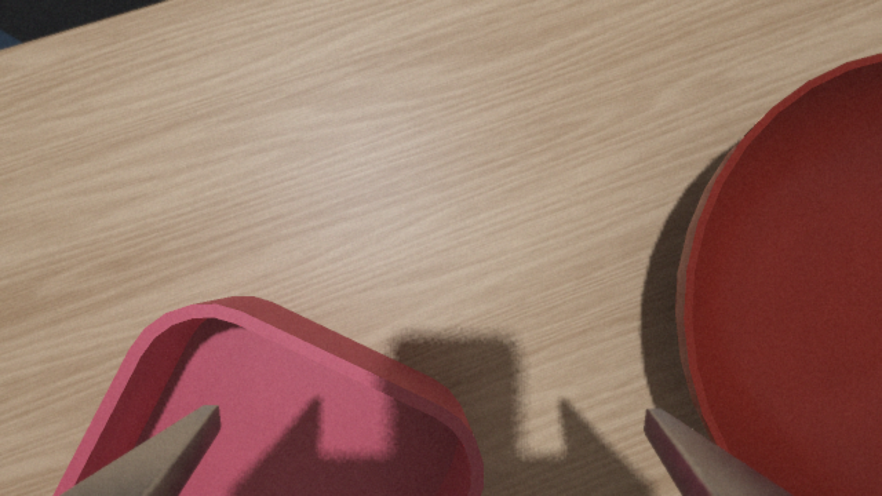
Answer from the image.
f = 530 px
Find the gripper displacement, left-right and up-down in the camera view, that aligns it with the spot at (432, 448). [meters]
0.001 m left, 0.077 m down
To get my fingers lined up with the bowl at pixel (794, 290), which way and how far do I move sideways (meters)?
0.165 m right
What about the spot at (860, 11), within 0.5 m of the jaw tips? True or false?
True
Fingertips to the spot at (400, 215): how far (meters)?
0.130 m
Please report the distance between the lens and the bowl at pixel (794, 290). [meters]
0.244 m
